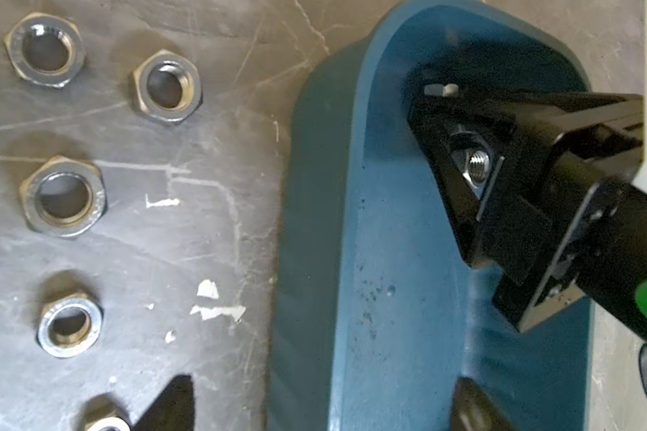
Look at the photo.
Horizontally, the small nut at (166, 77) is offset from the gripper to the left.
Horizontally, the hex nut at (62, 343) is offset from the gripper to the left.
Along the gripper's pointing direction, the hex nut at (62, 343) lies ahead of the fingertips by 4.3 cm.
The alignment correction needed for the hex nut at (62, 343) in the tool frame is 8.6 cm to the left and 3.2 cm down.
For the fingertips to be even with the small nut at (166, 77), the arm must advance 9.9 cm.
